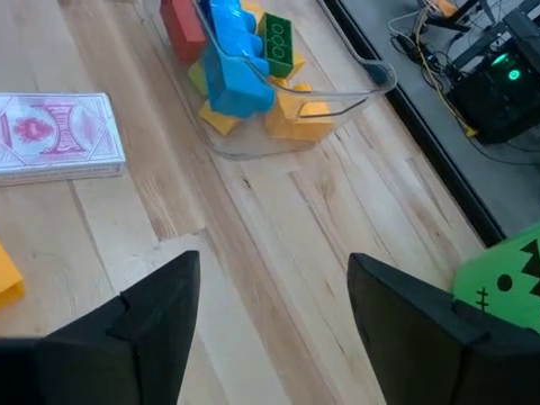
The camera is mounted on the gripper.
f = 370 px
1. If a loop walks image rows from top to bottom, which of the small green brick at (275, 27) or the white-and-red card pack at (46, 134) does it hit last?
the white-and-red card pack
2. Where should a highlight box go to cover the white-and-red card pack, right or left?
left
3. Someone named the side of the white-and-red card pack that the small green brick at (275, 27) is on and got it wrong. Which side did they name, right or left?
left
